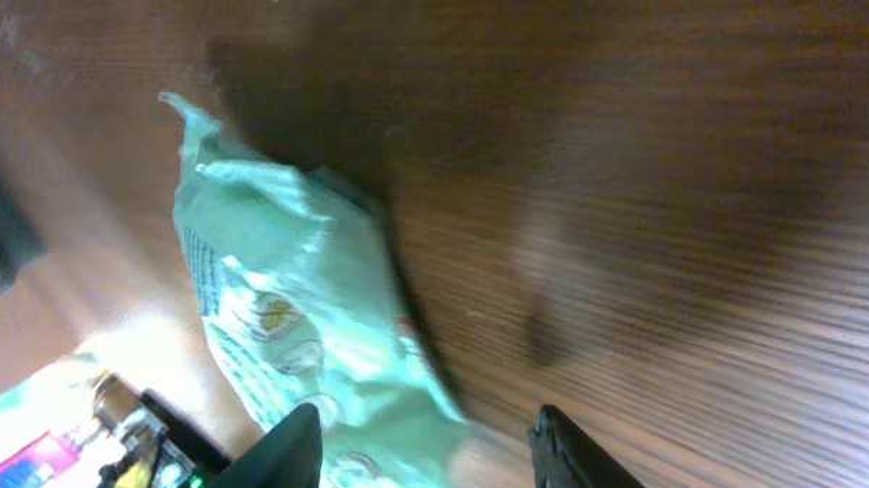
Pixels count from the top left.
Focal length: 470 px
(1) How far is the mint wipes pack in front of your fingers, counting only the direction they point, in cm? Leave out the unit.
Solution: 2.9
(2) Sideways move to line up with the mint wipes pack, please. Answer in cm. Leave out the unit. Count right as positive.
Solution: -3.0
